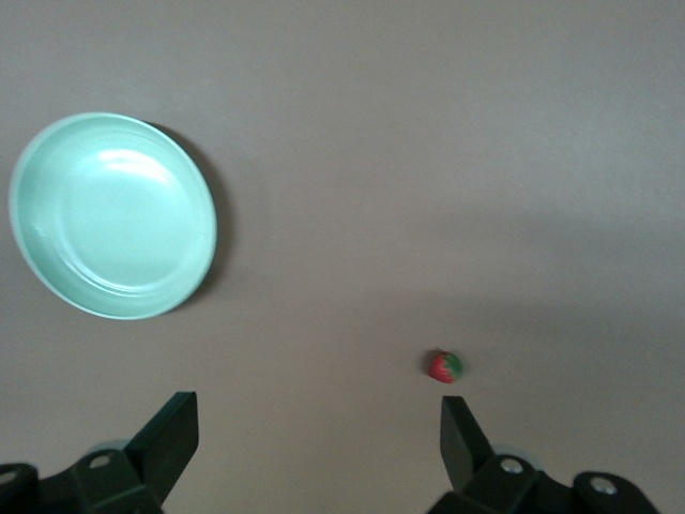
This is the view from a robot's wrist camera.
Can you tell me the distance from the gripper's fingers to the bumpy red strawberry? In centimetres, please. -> That's about 28 cm.
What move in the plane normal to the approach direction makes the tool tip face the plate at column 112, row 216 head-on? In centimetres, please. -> Shift it 23 cm left and 9 cm up.
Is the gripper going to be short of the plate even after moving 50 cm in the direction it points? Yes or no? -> no
